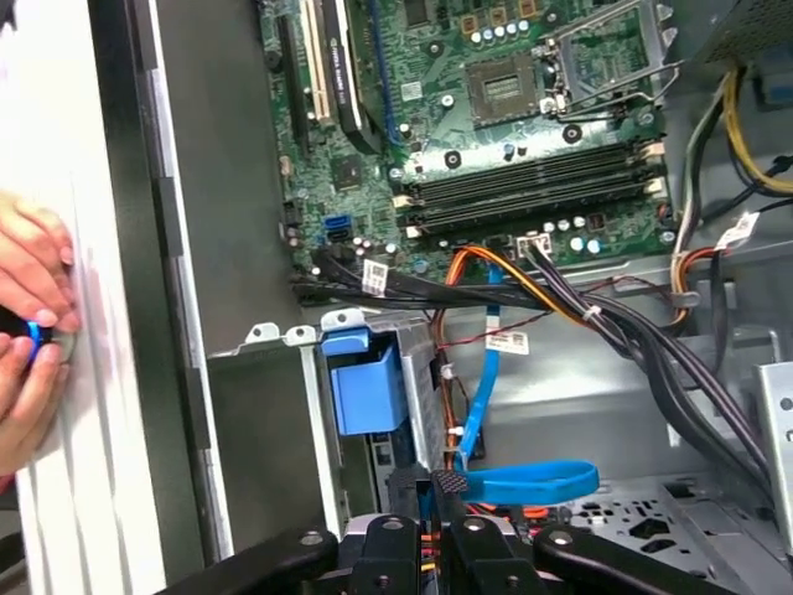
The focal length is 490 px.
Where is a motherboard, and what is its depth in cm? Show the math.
Pixel: (444, 124)
Opposite edges: (278, 140), (659, 140)
Size in pixels = 659 - 278 = 381 px
True size ≈ 24.7 cm
Distance from the camera = focal length · true size / size in pixels = 490 · 24.7 / 381 = 31.8 cm
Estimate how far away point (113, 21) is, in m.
0.19
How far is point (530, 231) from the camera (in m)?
0.29
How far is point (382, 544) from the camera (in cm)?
10.4
